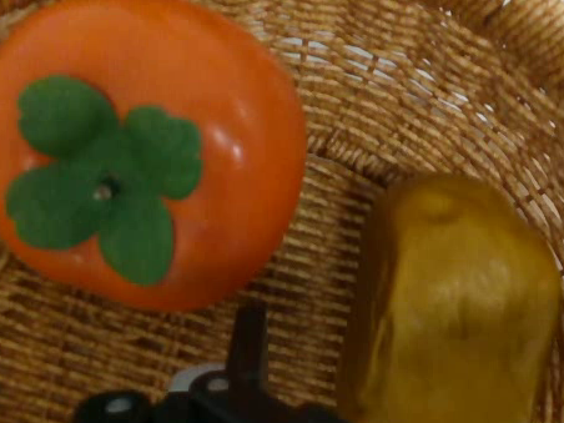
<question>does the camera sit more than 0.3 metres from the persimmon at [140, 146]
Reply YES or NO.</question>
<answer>NO</answer>
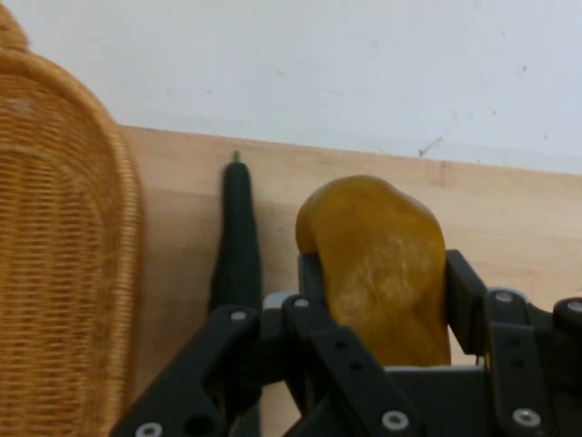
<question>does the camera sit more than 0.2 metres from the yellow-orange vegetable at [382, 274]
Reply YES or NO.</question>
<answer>NO</answer>
